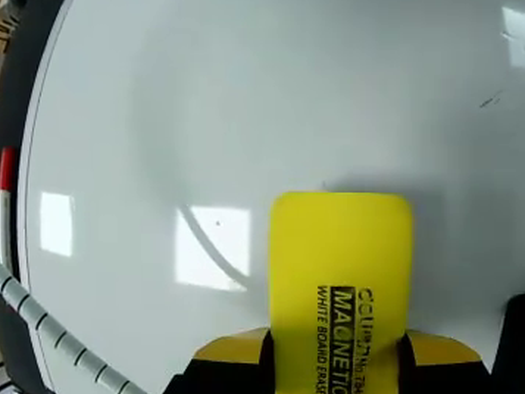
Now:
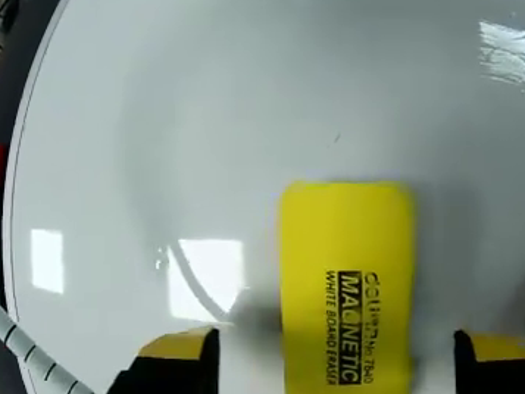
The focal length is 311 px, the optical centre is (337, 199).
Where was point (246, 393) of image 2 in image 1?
hidden
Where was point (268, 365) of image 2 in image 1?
hidden
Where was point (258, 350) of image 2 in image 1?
hidden
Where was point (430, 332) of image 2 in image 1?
hidden
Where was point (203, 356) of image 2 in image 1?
on the gripper
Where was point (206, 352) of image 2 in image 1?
on the gripper
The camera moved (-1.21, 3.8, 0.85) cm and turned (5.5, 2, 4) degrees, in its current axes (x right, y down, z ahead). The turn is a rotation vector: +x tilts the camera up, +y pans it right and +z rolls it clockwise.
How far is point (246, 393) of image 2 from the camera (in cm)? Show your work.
In image 1: hidden, so can't triangulate
Depth ≈ 12.6 cm
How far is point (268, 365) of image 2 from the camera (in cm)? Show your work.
In image 1: hidden, so can't triangulate
Depth ≈ 12.8 cm
